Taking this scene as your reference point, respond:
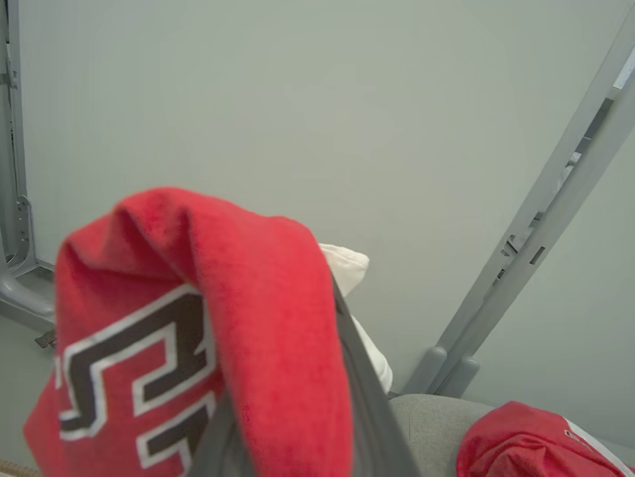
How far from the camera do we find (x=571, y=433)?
10.78 inches

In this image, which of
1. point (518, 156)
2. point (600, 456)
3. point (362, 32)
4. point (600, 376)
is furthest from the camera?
point (600, 376)

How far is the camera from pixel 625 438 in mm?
697

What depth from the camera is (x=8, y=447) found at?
0.465m

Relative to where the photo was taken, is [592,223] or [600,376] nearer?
[592,223]

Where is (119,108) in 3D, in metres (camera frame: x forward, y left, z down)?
(0.574, 0.372, -0.244)

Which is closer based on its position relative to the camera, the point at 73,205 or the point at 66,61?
the point at 66,61

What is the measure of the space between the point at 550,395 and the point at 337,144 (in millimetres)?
672

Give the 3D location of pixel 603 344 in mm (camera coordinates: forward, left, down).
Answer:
(629, -539, 200)

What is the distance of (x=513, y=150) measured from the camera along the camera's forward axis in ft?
1.742

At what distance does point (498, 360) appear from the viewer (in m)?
0.674

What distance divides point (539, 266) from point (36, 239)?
3.541ft

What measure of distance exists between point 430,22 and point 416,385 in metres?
0.672

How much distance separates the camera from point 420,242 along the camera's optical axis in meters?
0.604

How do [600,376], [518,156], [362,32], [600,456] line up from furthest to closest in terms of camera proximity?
1. [600,376]
2. [518,156]
3. [362,32]
4. [600,456]

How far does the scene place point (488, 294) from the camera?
630mm

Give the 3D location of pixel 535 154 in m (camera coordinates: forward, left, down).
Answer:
(0.530, -0.344, -0.132)

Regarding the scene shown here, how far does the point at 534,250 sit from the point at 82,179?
0.890m

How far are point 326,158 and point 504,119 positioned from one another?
0.280 meters

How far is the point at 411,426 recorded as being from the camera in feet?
1.238

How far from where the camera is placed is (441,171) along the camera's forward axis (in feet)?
1.817

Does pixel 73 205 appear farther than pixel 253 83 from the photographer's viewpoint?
Yes

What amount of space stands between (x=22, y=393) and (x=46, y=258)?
0.330 meters
